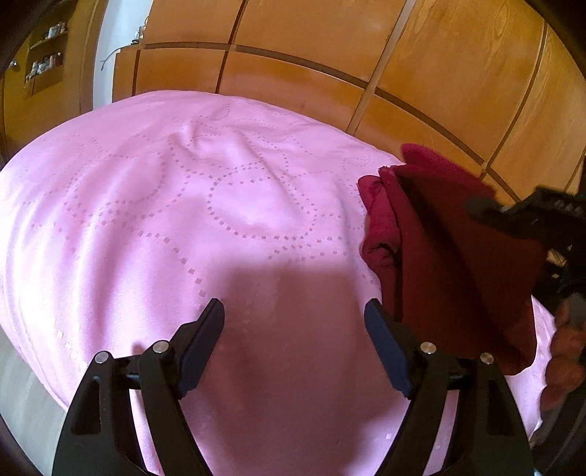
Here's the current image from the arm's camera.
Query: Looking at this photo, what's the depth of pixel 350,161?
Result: 0.32 m.
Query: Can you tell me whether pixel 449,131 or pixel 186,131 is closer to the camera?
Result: Pixel 186,131.
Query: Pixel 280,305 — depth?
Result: 0.12 m.
